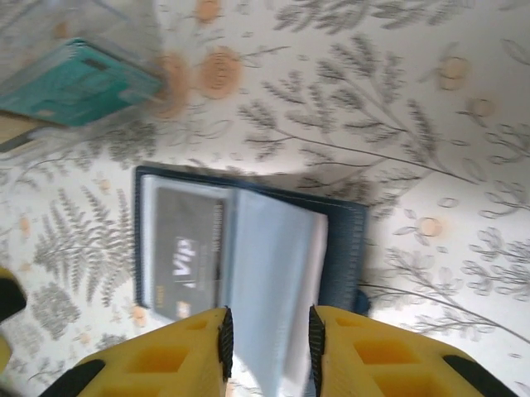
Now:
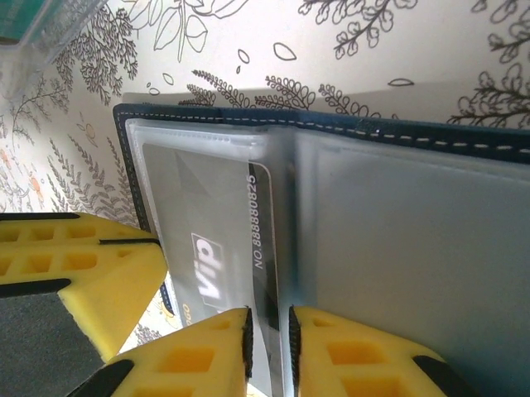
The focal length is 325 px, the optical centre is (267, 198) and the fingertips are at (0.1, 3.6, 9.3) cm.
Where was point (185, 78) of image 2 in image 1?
[183, 161]
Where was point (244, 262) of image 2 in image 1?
[210, 252]
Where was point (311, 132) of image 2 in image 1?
[245, 189]
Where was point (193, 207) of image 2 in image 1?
[181, 221]
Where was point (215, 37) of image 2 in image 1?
[204, 145]
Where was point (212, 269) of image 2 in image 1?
[187, 256]
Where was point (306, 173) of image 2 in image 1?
[242, 210]
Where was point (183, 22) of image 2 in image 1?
[187, 136]
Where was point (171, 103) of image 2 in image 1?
[177, 170]
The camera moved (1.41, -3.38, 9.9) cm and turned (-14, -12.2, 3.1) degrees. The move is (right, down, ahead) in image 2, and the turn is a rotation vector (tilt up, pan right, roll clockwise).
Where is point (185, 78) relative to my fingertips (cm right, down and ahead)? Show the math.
In image 1: (183, 161)
Lens distortion: small
Without the rotation = (183, 161) rotated by (14, 12.2, -3.1) degrees = (247, 82)
Shift in x = 247 - 185 = 62 px
Pixels from centre = 247 - 267 = -20 px
Depth = (focal length * move right - pixels from centre * move ahead) / shift = (325 * 1.41 - (-20) * 9.9) / 62 = (458.25 - (-198)) / 62 = 656.25 / 62 = 10.6 cm
Right of the camera = (x - centre x) * depth / focal length = (185 - 267) * 10.6 / 325 = -2.7 cm
Down from the camera = (y - centre y) * depth / focal length = (78 - 198) * 10.6 / 325 = -3.9 cm
From the fingertips = (right, down, depth) - fingertips = (-2.7, -3.9, 10.6) - (0.1, 3.6, 9.3) = (-2.8, -7.5, 1.3) cm
Between the fingers? no
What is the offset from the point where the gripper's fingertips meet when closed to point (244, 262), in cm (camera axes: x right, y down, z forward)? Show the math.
In image 1: (210, 252)
Lens distortion: small
Without the rotation = (210, 252) rotated by (14, 12.2, -3.1) degrees = (281, 173)
Shift in y = 173 - 262 = -89 px
Pixels from centre = 173 - 198 = -25 px
Depth = (focal length * move down - pixels from centre * move ahead) / shift = (325 * (-3.38) - (-25) * 9.9) / (-89) = (-1098.5 - (-247.5)) / (-89) = -851 / (-89) = 9.6 cm
Right of the camera = (x - centre x) * depth / focal length = (244 - 267) * 9.6 / 325 = -0.7 cm
Down from the camera = (y - centre y) * depth / focal length = (262 - 198) * 9.6 / 325 = 1.9 cm
From the fingertips = (right, down, depth) - fingertips = (-0.7, 1.9, 9.6) - (0.1, 3.6, 9.3) = (-0.8, -1.7, 0.3) cm
Between the fingers? maybe
